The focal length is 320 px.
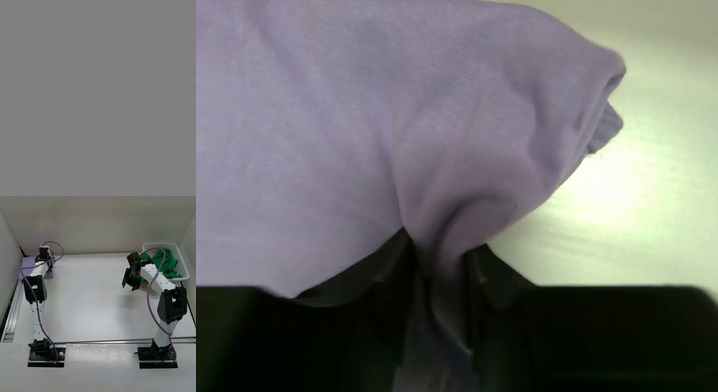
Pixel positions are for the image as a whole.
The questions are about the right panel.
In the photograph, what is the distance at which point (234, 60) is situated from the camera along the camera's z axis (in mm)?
161

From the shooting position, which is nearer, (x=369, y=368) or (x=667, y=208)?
(x=369, y=368)

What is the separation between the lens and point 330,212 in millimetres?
160

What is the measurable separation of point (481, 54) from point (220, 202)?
15.1 centimetres

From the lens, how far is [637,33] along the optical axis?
0.14 meters

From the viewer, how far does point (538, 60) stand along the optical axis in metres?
0.14

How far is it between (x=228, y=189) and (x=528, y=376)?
0.18m

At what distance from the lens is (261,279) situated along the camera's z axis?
163 mm

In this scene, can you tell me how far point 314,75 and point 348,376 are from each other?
0.466 ft

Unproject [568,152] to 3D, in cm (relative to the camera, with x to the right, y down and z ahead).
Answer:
(4.9, -2.0, 13.4)

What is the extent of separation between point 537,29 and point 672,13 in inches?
2.30

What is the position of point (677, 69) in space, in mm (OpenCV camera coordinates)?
(98, -56, 137)

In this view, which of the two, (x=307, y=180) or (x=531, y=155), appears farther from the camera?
(x=307, y=180)

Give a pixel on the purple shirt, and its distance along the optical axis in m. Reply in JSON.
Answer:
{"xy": [401, 122], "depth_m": 0.151}

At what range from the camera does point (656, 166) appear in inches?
5.53

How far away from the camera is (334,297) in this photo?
70 millimetres

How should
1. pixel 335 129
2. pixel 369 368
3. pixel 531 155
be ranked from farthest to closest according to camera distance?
pixel 335 129 > pixel 531 155 > pixel 369 368

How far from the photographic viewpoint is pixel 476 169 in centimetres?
13.5
